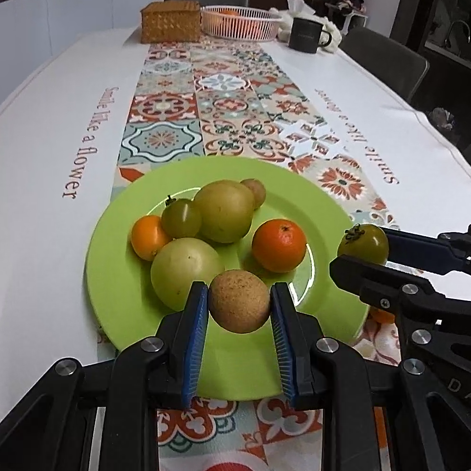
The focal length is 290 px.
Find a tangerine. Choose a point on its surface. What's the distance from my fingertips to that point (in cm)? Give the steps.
Where the fingertips would meet: at (238, 293), depth ≈ 13.1 cm
Tangerine: at (278, 245), depth ≈ 20.2 cm
Ahead = object depth - fingertip depth = 20.2 - 13.1 = 7.1 cm
Right of the fingertips ≈ 2.8 cm
Down from the fingertips ≈ -1.5 cm
Straight-line distance = sqrt(ahead^2 + right^2 + down^2) = sqrt(7.1^2 + 2.8^2 + (-1.5)^2) = 7.8 cm
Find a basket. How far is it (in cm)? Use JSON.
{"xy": [241, 21], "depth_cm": 65.1}
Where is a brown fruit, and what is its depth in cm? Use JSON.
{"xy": [241, 301], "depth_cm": 10.2}
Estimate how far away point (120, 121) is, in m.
0.355
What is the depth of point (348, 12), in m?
1.504
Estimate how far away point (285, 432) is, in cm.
14.5
